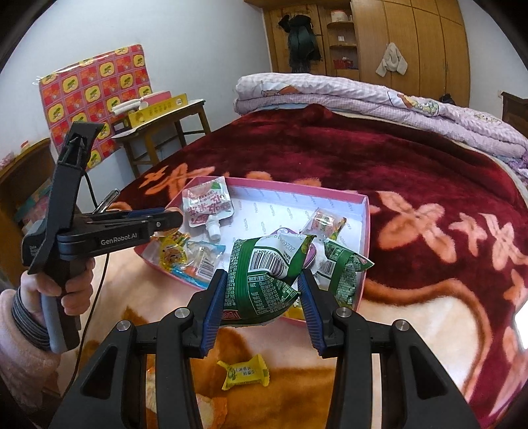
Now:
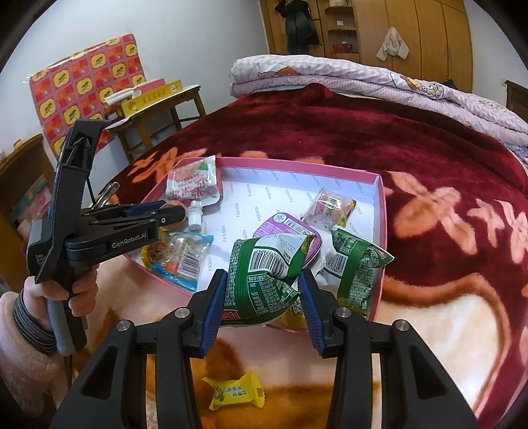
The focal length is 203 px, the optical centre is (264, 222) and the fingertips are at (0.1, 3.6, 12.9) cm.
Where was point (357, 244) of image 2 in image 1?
[343, 252]
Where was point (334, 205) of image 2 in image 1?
[327, 222]
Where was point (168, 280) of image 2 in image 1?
[187, 282]
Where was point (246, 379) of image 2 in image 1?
[254, 361]
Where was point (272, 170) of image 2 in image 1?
[276, 190]
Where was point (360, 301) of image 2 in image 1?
[346, 297]
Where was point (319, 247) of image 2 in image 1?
[315, 254]
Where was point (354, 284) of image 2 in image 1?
[341, 284]
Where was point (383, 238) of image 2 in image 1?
[366, 248]
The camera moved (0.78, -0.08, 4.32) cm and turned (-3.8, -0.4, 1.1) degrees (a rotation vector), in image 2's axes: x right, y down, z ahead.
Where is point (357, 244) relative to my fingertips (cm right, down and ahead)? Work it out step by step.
In image 1: (343, 252)
Lens distortion: too large to triangulate
Depth ≈ 13.2 cm
Right of the camera ≈ 6.5 cm
Down from the camera ≈ 1.5 cm
From the fingertips = (right, down, depth) − fingertips = (6.5, 1.5, 13.2) − (0.1, 3.6, 12.9) = (6.4, -2.1, 0.3) cm
Between the fingers? no
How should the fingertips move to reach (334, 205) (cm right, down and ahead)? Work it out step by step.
In image 1: (327, 222)
Lens distortion: small
Without the rotation = (327, 222) rotated by (3.8, 0.4, -1.1) degrees = (329, 207)
Shift in x = 329 − 334 = -5 px, too small to triangulate
Depth ≈ 19.0 cm
Right of the camera ≈ 6.8 cm
Down from the camera ≈ -1.6 cm
From the fingertips = (right, down, depth) − fingertips = (6.8, -1.6, 19.0) − (0.1, 3.6, 12.9) = (6.7, -5.2, 6.1) cm
Between the fingers? no
